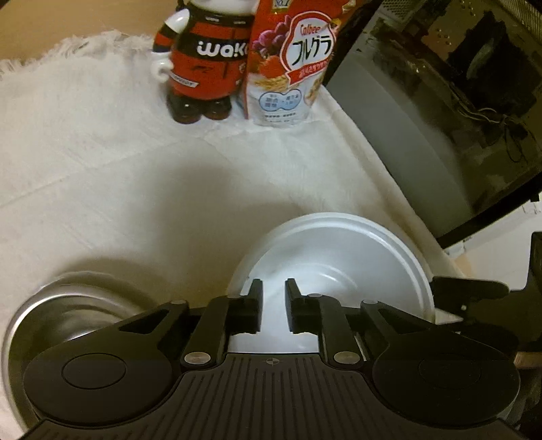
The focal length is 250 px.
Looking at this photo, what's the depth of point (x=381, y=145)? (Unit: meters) 0.36
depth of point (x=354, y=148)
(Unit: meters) 0.39
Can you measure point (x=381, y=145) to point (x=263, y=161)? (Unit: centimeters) 19
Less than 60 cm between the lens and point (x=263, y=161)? yes
